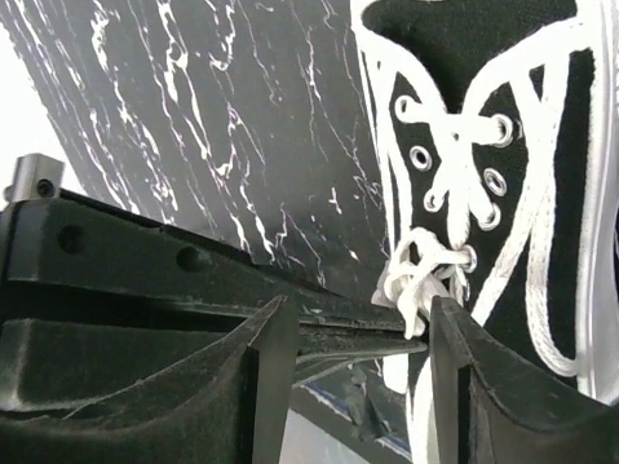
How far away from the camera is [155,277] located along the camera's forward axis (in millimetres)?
168

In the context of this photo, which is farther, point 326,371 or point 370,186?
point 370,186

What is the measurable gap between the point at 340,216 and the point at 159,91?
0.183 m

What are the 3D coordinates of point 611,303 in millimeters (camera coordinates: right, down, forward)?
(105, 25, 181)

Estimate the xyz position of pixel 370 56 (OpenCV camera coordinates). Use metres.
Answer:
(0.020, -0.055, 0.176)

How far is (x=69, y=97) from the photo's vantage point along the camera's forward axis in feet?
1.929

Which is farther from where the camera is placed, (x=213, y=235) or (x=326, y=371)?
(x=213, y=235)

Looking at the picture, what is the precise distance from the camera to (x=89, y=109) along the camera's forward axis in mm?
555

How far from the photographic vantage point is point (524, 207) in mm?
142

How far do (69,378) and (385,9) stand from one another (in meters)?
0.133

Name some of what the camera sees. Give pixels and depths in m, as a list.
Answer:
- knot (423, 282): 0.172 m

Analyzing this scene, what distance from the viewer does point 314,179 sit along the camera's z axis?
1.028 ft

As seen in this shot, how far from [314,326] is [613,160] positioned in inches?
4.01

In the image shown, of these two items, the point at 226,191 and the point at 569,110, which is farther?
the point at 226,191

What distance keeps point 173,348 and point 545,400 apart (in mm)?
118

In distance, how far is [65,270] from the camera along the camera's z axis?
0.154 metres

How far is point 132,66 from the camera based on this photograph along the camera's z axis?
16.90 inches

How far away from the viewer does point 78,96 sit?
0.561 m
